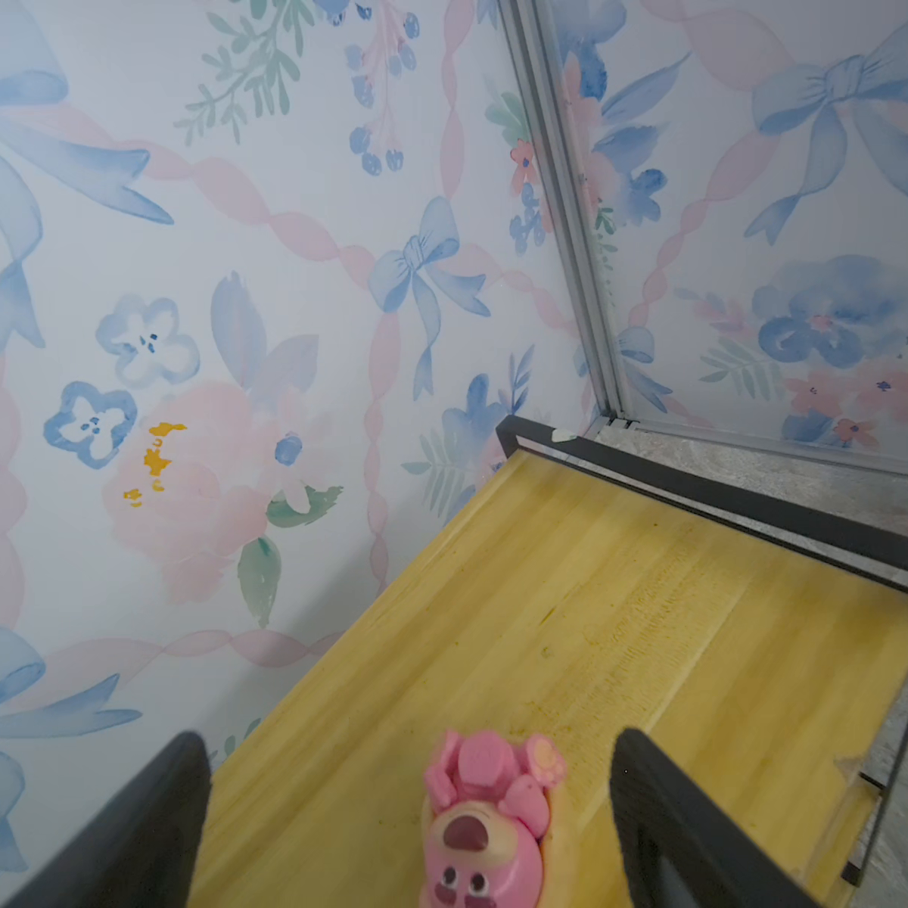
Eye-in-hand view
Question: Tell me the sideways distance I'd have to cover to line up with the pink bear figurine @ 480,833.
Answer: 2.3 centimetres right, approximately.

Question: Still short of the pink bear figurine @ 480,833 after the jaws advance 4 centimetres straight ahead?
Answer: No.

